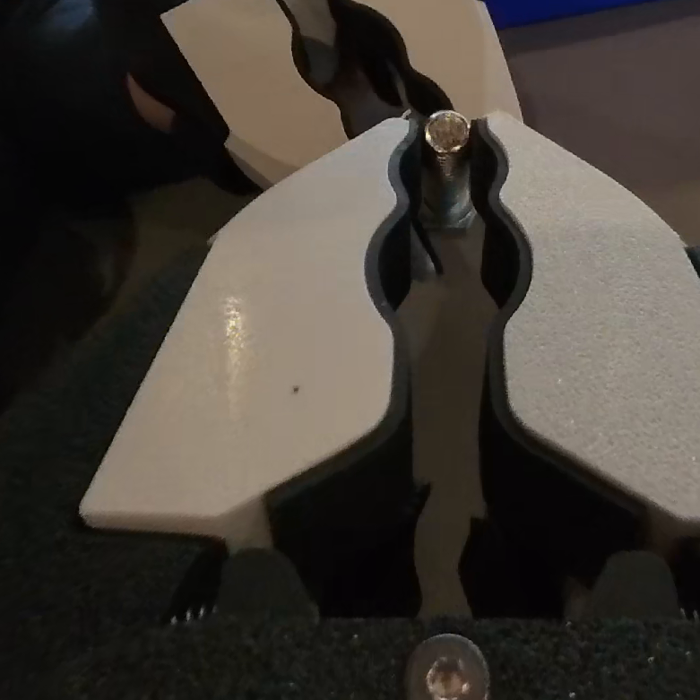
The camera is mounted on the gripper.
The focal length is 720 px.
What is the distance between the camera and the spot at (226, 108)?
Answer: Roughly 16.6 cm
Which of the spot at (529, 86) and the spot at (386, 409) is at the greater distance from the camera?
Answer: The spot at (529, 86)
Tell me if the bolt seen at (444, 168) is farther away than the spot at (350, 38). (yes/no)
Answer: No
